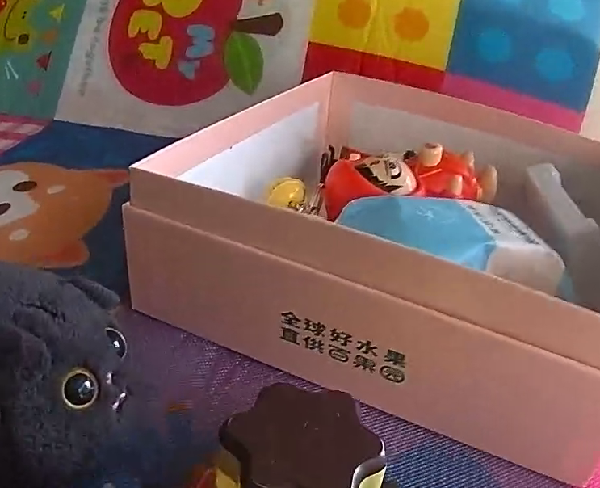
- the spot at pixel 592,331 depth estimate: 16.0 centimetres
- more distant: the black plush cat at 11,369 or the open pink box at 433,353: the open pink box
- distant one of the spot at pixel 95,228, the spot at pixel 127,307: the spot at pixel 95,228
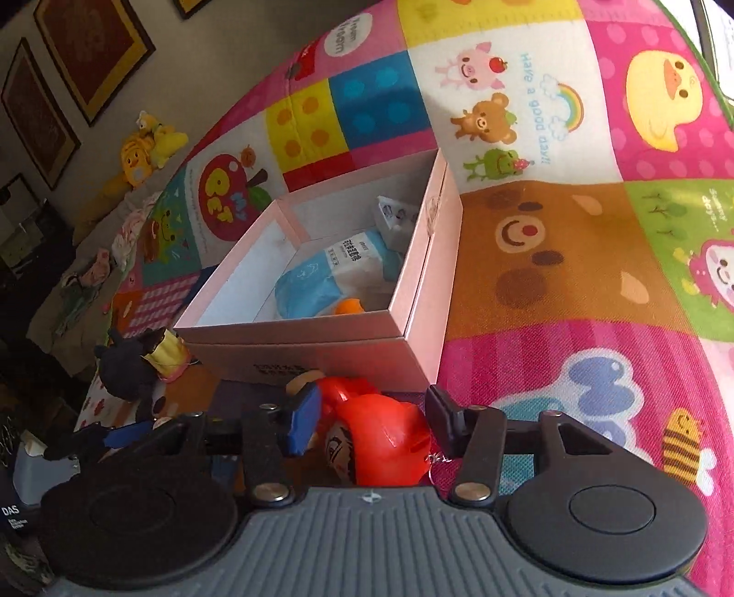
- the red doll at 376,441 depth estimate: 11.7 centimetres
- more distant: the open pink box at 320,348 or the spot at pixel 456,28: the spot at pixel 456,28
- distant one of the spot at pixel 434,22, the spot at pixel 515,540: the spot at pixel 434,22
